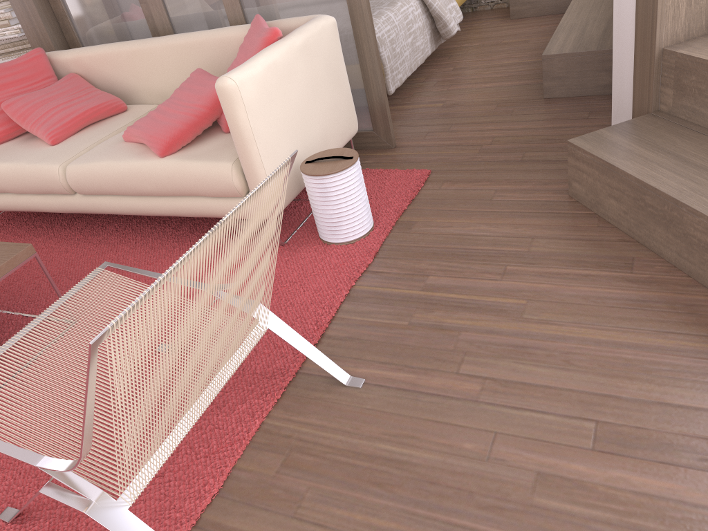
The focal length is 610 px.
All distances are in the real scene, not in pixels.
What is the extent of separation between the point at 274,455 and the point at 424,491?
0.43 metres

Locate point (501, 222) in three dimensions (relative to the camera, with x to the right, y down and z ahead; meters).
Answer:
(0.58, -0.17, 2.42)

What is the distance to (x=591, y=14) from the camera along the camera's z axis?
3.71 metres

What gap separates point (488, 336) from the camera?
74.1 inches

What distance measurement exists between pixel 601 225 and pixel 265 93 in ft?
4.43

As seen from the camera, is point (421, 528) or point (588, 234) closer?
point (421, 528)

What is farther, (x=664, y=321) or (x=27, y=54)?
(x=27, y=54)

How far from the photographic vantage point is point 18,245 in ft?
7.39

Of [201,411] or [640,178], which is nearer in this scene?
[201,411]

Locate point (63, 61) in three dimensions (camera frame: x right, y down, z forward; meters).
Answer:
(-1.66, -1.17, 3.52)

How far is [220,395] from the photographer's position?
1.90 meters

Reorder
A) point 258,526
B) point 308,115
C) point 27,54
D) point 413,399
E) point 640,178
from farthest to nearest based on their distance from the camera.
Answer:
point 27,54, point 308,115, point 640,178, point 413,399, point 258,526

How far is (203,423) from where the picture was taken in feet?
5.94

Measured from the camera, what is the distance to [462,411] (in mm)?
1658

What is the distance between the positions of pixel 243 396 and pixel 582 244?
128 cm

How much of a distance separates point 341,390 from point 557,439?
0.62 meters

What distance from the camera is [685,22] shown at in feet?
7.37

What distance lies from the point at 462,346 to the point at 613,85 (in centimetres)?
148

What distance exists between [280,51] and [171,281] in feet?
5.20

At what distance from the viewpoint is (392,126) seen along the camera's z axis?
3220mm

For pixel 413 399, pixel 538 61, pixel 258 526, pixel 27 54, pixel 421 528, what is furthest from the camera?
pixel 538 61

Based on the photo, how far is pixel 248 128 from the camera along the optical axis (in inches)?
89.1

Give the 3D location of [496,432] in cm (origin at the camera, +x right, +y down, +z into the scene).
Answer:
(37, 43, 158)
